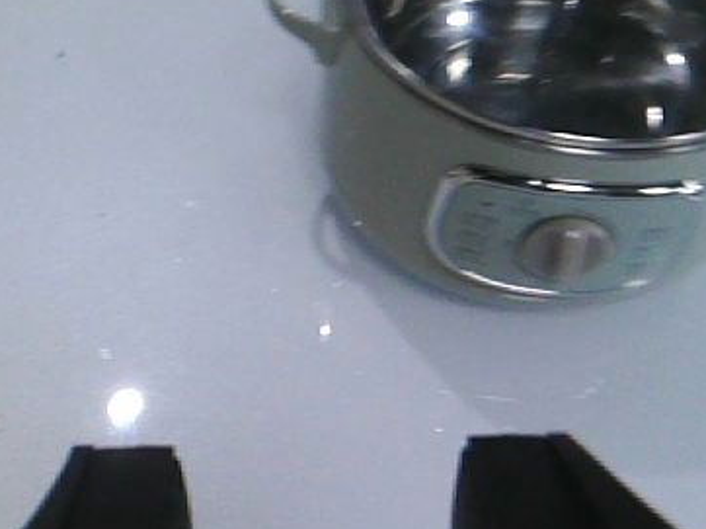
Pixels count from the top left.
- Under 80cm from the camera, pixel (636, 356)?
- yes
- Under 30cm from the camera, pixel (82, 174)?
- no
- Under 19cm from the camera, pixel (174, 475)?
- yes
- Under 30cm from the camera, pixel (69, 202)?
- no
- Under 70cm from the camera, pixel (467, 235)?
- yes
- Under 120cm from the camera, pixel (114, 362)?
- yes
